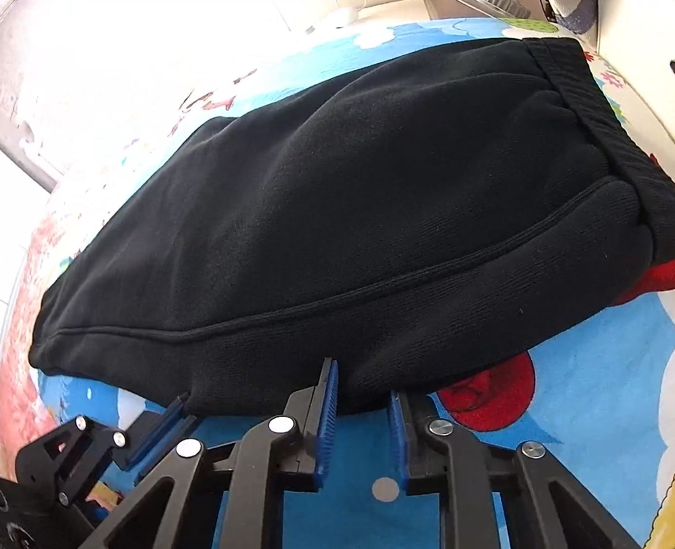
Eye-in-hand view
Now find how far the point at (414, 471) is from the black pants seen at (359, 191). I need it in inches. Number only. 4.6
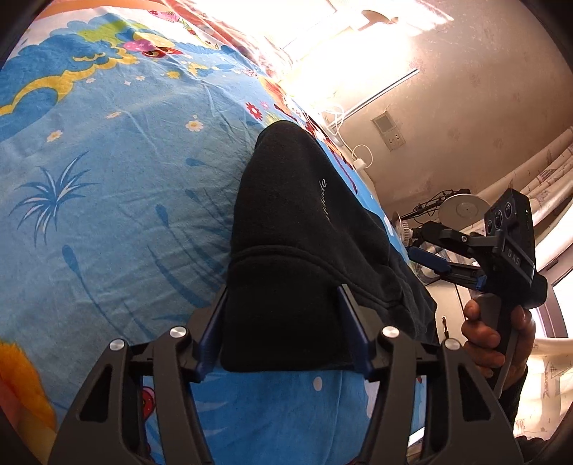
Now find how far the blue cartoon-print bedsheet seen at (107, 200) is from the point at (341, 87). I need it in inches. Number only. 35.8
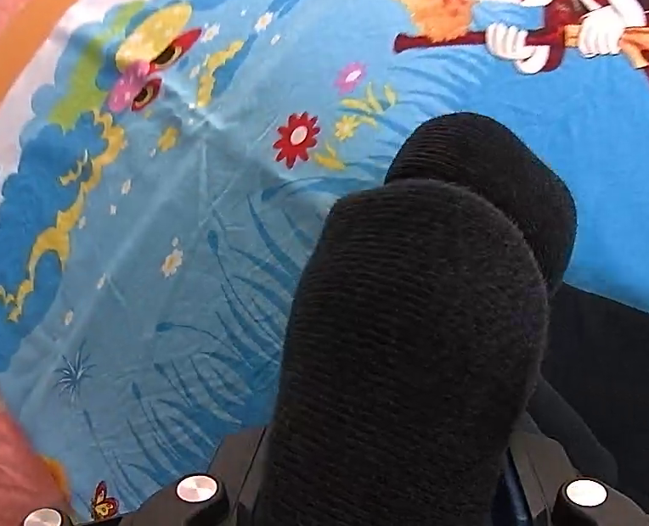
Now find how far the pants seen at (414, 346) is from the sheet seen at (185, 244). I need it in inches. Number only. 12.8
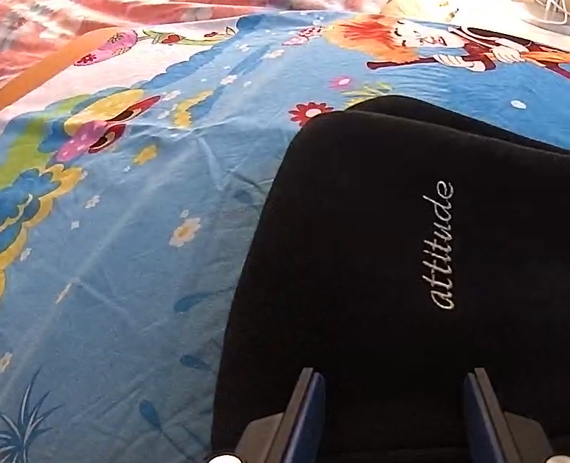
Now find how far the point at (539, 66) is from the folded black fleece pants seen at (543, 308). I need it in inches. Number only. 13.1
